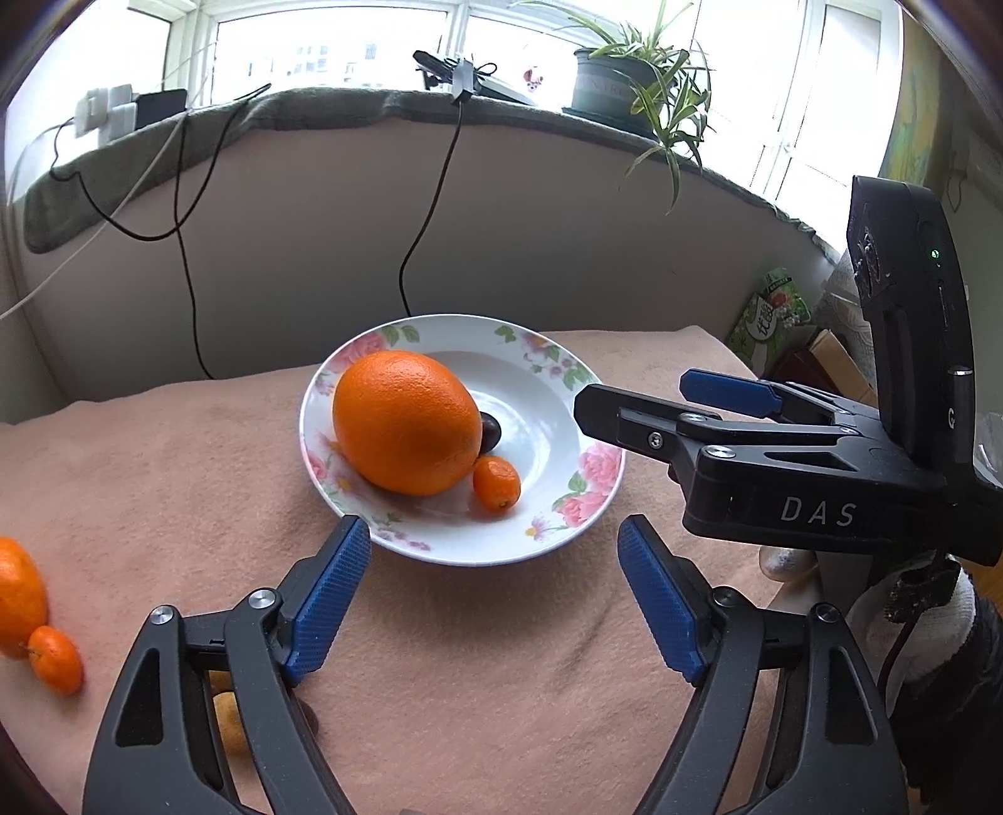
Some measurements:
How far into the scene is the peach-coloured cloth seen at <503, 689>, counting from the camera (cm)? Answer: 13.5 centimetres
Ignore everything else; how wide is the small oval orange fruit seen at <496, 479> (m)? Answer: 0.023 metres
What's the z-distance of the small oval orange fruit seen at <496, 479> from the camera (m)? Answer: 0.185 metres
